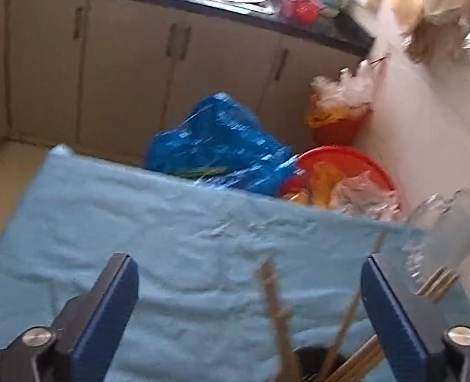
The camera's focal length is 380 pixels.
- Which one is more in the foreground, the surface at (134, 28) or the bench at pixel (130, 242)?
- the bench at pixel (130, 242)
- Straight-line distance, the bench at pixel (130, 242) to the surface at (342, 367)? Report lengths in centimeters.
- around 30.2 centimeters
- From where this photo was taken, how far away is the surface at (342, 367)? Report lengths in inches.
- around 11.9 inches
